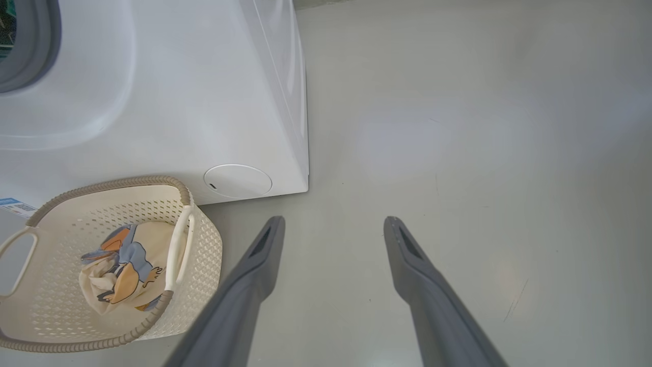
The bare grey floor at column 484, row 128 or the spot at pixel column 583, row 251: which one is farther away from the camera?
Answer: The bare grey floor at column 484, row 128
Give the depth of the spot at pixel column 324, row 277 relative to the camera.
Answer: 0.382m
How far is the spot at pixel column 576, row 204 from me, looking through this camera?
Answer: 0.381m
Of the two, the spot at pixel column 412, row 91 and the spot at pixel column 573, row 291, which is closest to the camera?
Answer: The spot at pixel column 573, row 291
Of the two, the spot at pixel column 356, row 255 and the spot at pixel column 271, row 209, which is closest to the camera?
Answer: The spot at pixel column 356, row 255
